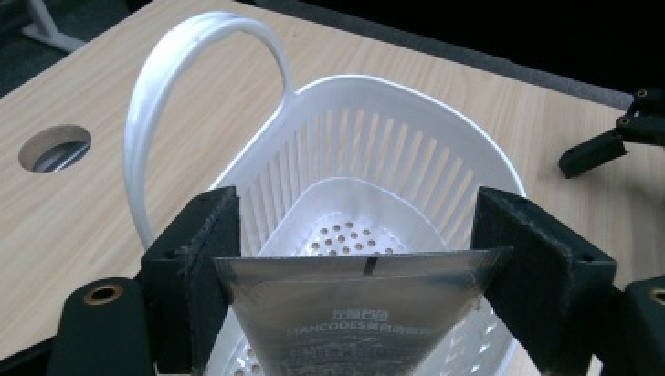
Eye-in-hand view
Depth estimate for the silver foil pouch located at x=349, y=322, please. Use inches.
3.0
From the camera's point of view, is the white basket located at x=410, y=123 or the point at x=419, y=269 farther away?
white basket located at x=410, y=123
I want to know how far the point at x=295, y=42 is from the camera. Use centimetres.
38.6
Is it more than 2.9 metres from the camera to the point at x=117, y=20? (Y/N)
N
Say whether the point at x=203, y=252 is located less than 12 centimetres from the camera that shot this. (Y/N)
Y
